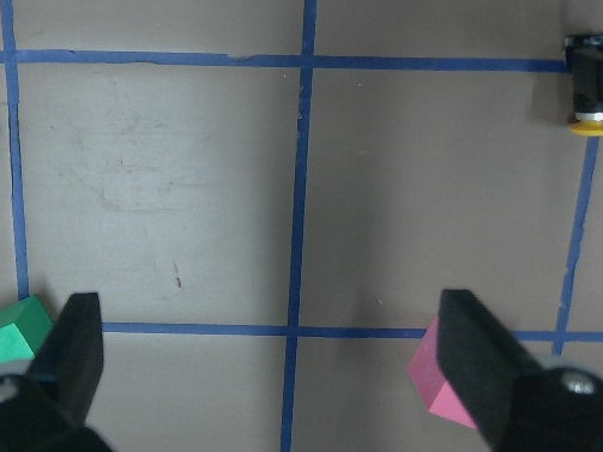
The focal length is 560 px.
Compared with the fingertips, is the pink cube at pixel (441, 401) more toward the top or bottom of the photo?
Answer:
bottom
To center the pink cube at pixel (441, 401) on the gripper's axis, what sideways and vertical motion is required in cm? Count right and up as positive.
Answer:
[15.4, -20.7]
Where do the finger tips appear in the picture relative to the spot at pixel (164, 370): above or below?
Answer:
above
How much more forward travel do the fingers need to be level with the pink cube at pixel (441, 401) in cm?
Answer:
25.8
